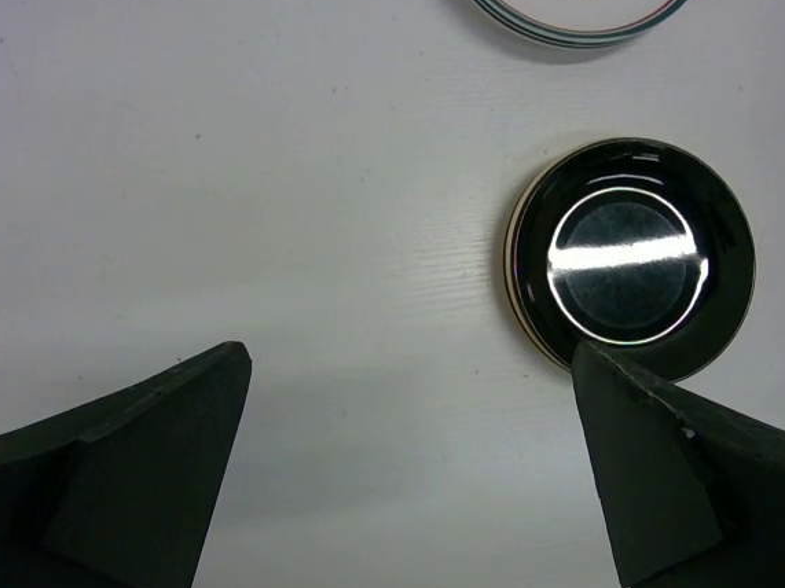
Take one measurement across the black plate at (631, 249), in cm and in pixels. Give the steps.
Physical span ≈ 15.1 cm
Edge pixels: (508, 242), (753, 271)
Span in pixels = sqrt((753 - 508)^2 + (271 - 242)^2) = 247 px
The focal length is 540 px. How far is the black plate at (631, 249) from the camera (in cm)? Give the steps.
Depth = focal length * physical span / span in pixels = 540 * 15.1 / 247 = 33.0 cm
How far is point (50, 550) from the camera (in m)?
0.07
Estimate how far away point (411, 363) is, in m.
0.32
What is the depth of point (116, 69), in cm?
30.9
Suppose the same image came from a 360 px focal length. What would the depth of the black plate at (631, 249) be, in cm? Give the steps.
Depth = focal length * physical span / span in pixels = 360 * 15.1 / 247 = 22.0 cm
